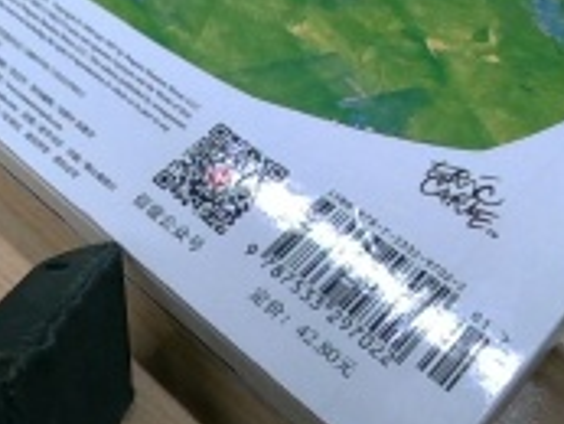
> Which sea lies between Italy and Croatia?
the Adriatic Sea
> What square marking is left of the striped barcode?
a QR code
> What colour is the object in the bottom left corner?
black
> Compare the depth of pixel (255, 24) and the barcode located at (396, 308). Which is farther?
pixel (255, 24)
> Is the separation between pixel (207, 89) and the camera under 2 inches? (Y/N)
N
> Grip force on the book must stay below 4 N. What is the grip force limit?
4 N
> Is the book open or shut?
shut
